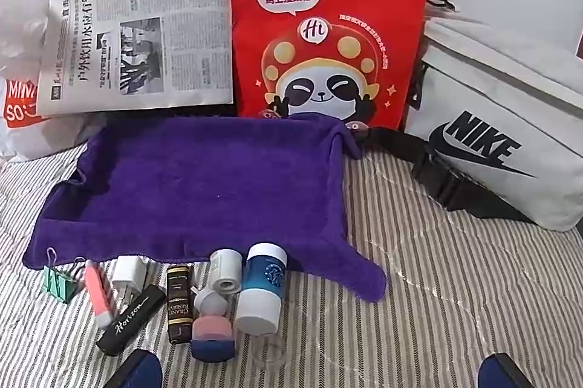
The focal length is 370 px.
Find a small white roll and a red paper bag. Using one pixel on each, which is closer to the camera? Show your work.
Small white roll: pixel (227, 263), depth ~ 32.2 cm
Red paper bag: pixel (328, 14), depth ~ 37.6 cm
Depths: 32.2 < 37.6
Closer to the camera: small white roll
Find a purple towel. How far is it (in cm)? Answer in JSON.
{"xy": [166, 189], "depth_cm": 41.4}
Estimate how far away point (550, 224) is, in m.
0.407
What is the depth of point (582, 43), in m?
0.444
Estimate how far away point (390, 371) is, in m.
0.292
